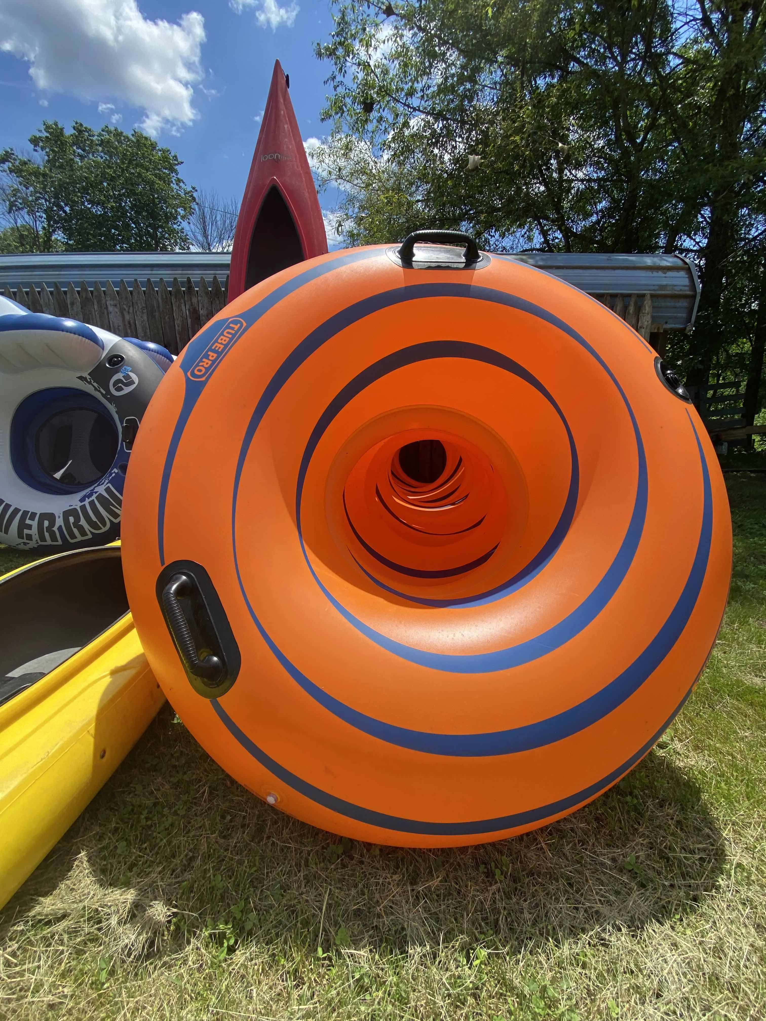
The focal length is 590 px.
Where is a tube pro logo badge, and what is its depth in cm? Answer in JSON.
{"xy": [216, 350], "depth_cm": 107.0}
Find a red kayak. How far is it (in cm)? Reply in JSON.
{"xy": [276, 199], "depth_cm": 257.7}
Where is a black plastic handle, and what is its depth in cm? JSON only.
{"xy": [185, 634], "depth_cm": 95.8}
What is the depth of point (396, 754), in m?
0.92
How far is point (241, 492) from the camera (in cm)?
100.6
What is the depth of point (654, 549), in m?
1.00
